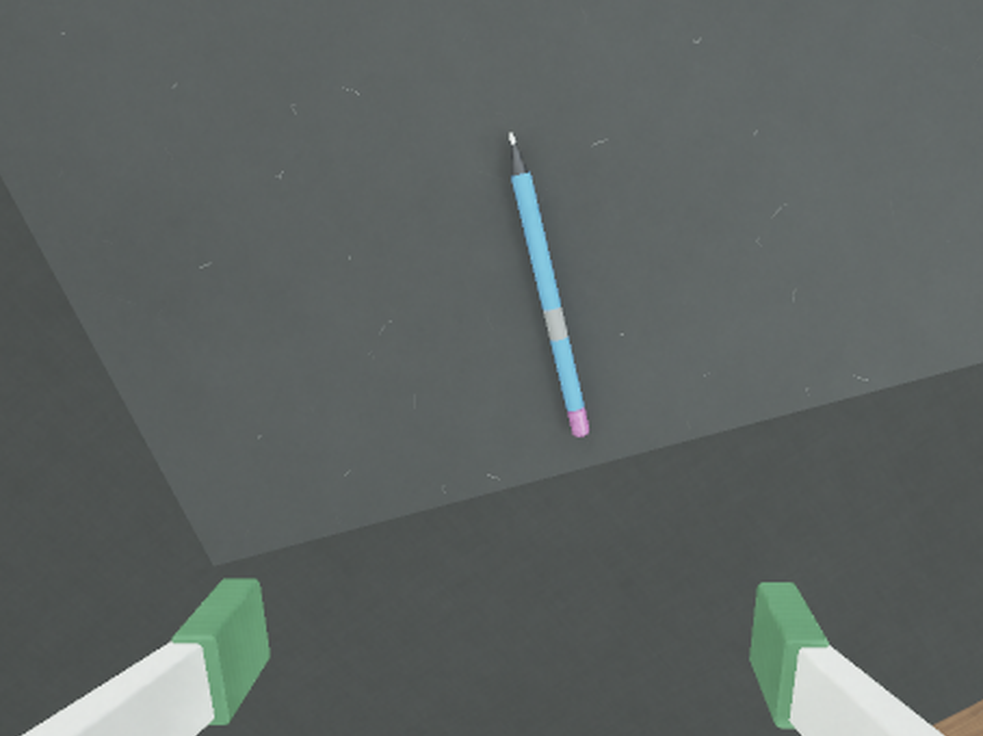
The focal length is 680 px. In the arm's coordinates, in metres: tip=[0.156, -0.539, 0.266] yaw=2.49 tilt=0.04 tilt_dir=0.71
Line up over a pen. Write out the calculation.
Pen: at (548, 291)
Going straight down, the gripper lands at: (541, 374)
Gap right in the picture: about 0.002 m
Gap up in the picture: about 0.038 m
Picture right, in the arm's axes = (cos(yaw), sin(yaw)) = (cos(2.49), sin(2.49)) = (-0.795, 0.606)
Picture up, in the arm's axes = (-sin(yaw), cos(yaw)) = (-0.606, -0.795)
Move = gap right * picture right + gap up * picture up = 0.002 * (-0.795, 0.606) + 0.038 * (-0.606, -0.795) = (-0.025, -0.029) m
Target = tip + move = (0.156, -0.539) + (-0.025, -0.029) = (0.131, -0.568) m
Length of the move = sqrt((-0.025)^2 + (-0.029)^2) = 0.038 m
Lined up before the move (within 0.02 m)? 0.038 >= 0.02, so no
